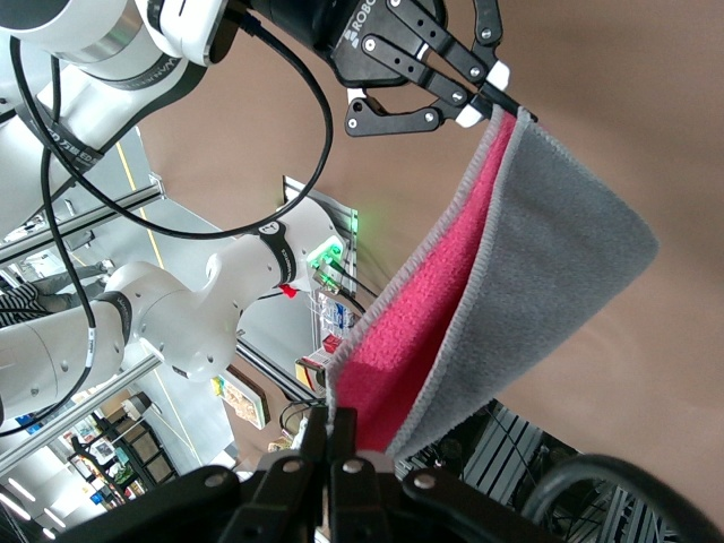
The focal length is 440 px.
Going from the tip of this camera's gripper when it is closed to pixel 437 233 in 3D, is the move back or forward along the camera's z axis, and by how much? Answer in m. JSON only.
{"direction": "forward", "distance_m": 0.021}

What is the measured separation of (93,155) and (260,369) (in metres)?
1.261

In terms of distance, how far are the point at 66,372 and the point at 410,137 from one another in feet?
1.778

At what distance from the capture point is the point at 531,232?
0.198 metres

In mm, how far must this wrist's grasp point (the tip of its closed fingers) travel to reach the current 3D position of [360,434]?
11

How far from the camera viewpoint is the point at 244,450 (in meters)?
2.133

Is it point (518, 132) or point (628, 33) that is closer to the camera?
point (518, 132)

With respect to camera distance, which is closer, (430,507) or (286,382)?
(430,507)

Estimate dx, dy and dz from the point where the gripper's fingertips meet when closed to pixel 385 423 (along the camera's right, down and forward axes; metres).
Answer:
(0.019, 0.000, 0.009)

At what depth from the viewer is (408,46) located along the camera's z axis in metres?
0.271

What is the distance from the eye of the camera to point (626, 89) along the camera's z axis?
0.452 meters

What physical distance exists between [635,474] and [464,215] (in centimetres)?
74.8

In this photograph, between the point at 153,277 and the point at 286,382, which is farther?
the point at 286,382

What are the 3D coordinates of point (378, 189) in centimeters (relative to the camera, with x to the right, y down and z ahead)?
(2.3, -14.3, 74.7)

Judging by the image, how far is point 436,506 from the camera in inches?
3.94

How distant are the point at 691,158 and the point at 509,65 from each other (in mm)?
220

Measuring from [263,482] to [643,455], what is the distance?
30.21 inches

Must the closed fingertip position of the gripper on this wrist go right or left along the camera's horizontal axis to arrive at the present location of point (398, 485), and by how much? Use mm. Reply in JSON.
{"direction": "right", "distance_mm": 20}

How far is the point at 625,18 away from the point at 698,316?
34.9 centimetres

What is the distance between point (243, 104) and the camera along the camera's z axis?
0.858 meters

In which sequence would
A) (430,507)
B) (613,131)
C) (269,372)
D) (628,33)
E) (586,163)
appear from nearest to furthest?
(430,507) < (628,33) < (613,131) < (586,163) < (269,372)

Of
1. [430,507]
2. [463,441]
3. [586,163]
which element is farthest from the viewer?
[463,441]

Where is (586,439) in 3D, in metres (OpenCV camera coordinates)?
(0.374, 0.281, 0.733)

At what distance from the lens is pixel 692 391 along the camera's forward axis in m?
0.574

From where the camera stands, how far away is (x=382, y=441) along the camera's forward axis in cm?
17.2

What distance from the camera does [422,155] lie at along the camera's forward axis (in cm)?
65.6

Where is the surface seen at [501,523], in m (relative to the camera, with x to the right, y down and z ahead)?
(0.030, 0.054, 0.094)
